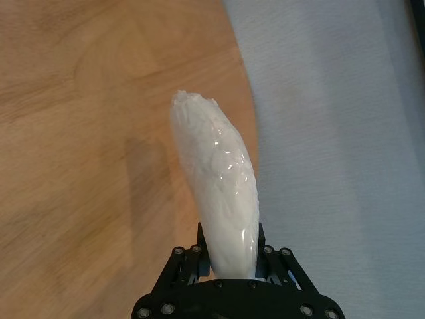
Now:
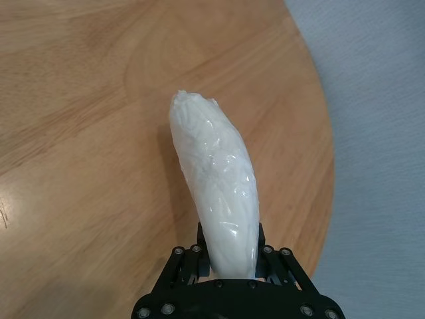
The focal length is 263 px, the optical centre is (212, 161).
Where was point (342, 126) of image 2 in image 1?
[267, 152]
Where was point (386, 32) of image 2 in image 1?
[309, 82]
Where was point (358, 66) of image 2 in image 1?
[286, 103]
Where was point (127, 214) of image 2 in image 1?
[59, 211]
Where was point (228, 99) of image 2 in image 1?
hidden
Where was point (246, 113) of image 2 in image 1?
hidden
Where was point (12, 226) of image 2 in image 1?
out of view
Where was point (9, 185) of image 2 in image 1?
out of view
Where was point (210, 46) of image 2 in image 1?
[164, 58]
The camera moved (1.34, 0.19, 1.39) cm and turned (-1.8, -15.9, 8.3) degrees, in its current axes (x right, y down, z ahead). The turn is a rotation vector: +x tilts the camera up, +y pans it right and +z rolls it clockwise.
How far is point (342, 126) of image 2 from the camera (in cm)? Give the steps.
Match in image 1: (267, 152)
Lens distortion: small
With the camera's turn undone = (267, 152) rotated by (1.8, 15.9, -8.3) degrees = (347, 128)
Shift in x = 347 - 342 = 5 px, too small to triangulate
Depth ≈ 43.0 cm
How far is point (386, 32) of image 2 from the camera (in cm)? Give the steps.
Match in image 1: (309, 82)
Lens distortion: small
With the camera's turn undone = (309, 82) rotated by (1.8, 15.9, -8.3) degrees = (389, 39)
Shift in y = 39 - 32 = 7 px, too small to triangulate
Depth ≈ 34.8 cm
